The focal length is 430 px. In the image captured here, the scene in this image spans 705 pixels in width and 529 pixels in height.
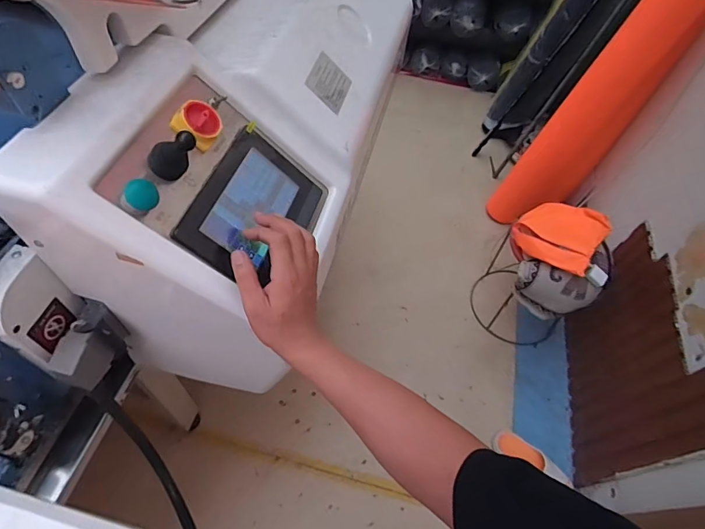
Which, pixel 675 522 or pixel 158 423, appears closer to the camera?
pixel 675 522

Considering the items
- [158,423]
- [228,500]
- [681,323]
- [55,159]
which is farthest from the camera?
[158,423]

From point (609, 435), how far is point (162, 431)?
1.444 metres

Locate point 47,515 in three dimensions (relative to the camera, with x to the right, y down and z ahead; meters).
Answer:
(-0.320, 0.264, 0.449)

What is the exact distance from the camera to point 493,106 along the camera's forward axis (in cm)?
240.1

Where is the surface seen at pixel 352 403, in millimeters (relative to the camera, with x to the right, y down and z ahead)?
(0, 153, 470)

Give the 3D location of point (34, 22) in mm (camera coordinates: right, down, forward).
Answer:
(-310, -236, 417)

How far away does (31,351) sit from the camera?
0.520 meters

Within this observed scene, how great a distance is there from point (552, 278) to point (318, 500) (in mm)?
1028

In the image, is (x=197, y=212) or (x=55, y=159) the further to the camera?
(x=197, y=212)

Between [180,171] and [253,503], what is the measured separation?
47.76 inches

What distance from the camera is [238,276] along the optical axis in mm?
464

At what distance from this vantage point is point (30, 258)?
1.594ft

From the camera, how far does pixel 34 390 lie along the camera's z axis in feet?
1.916

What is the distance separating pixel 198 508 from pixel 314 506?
1.161 ft

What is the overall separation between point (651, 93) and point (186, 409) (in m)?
1.714

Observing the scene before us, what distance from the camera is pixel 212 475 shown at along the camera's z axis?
1356 mm

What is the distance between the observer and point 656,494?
43.66 inches

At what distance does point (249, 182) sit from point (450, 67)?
96.35 inches

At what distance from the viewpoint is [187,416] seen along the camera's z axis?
1.400 m

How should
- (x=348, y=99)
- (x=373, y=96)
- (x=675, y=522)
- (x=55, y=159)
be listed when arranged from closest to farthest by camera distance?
(x=55, y=159) < (x=348, y=99) < (x=373, y=96) < (x=675, y=522)

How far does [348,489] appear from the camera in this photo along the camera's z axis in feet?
4.531
